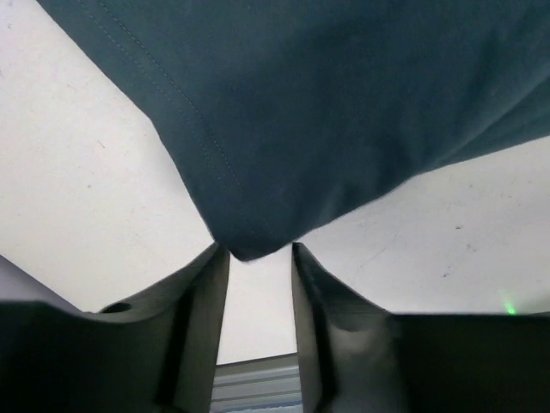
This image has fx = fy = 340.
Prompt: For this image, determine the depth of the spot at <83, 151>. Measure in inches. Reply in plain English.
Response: Depth: 6.4 in.

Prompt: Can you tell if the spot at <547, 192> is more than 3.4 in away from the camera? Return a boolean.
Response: true

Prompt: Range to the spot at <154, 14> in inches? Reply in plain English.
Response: Close to 4.7 in.

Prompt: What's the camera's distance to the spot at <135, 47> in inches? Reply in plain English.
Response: About 5.0 in from the camera.

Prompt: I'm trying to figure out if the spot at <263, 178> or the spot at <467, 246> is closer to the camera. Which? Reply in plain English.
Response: The spot at <263, 178>, by the look of it.

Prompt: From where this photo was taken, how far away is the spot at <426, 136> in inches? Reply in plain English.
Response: Close to 4.9 in.

